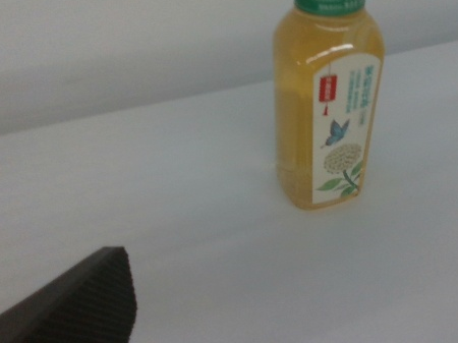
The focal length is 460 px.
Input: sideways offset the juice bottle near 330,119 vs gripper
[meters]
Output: 0.019 meters right
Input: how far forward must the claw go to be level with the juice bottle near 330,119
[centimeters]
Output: 17.5 centimeters
